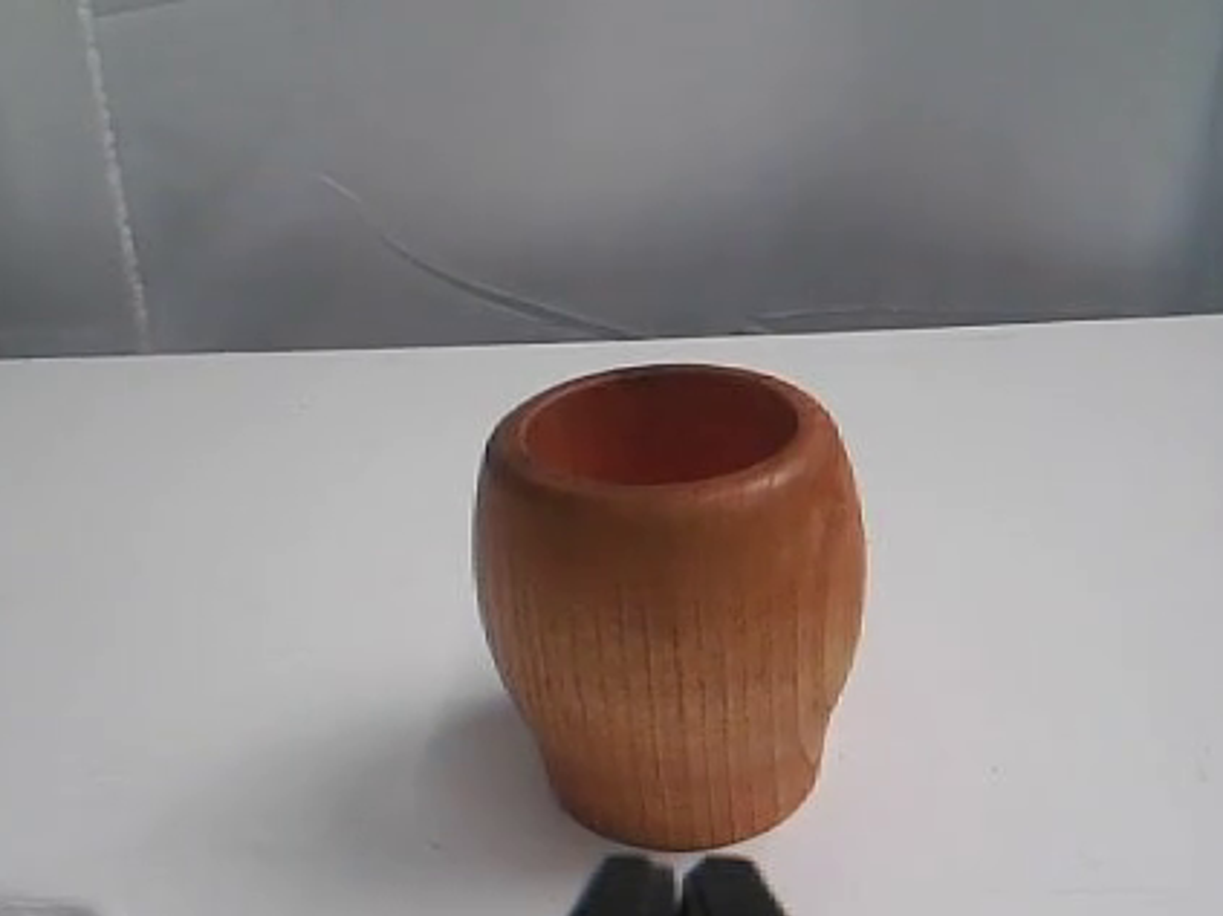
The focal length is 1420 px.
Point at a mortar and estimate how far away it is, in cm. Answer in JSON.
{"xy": [675, 605], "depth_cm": 34.1}
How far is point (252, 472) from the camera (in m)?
0.598
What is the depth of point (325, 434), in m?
0.627
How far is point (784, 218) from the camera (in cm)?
76.0
